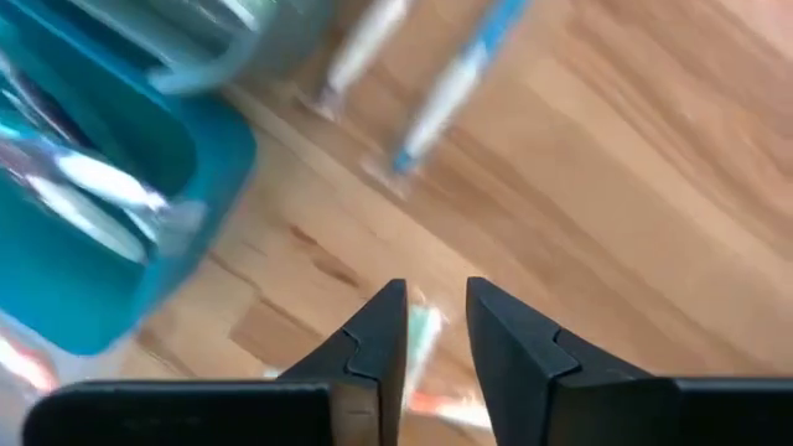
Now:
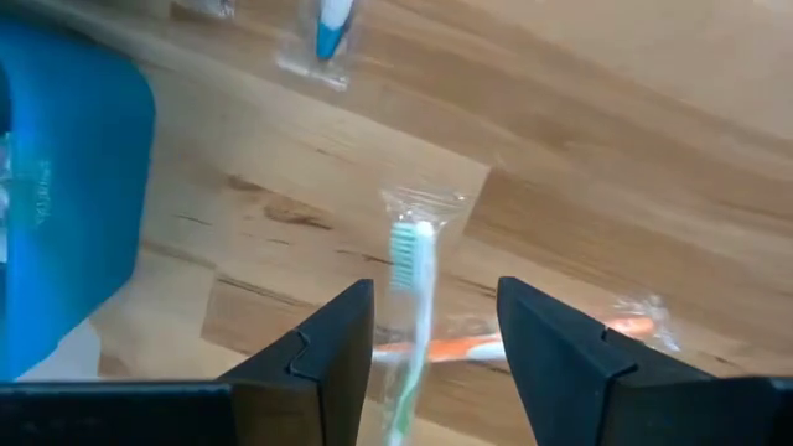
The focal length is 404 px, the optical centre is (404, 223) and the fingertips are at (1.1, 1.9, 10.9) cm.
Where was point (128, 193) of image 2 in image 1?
[216, 220]
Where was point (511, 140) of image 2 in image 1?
[513, 266]
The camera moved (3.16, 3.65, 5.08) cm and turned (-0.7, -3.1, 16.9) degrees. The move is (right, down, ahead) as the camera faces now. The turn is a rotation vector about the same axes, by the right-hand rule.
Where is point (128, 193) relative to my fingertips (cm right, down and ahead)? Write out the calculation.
Match in image 1: (216, 220)
Lens distortion: small
Without the rotation = (216, 220) rotated by (0.7, 3.1, -16.9) degrees = (248, 266)
Shift in x = 248 − 128 = 120 px
Pixels from centre = 248 − 404 = -156 px
Depth = (focal length × move right − pixels from centre × move ahead) ÷ shift = (404 × 3.16 − (-156) × 5.08) ÷ 120 = (1276.64 − (-792.48)) ÷ 120 = 2069.12 ÷ 120 = 17.2 cm
Right of the camera ≈ -11.9 cm
Down from the camera ≈ -1.3 cm
Offset = (right, down, depth) − fingertips = (-11.9, -1.3, 17.2) − (1.1, 1.9, 10.9) = (-13.0, -3.2, 6.3) cm
Between the fingers? no
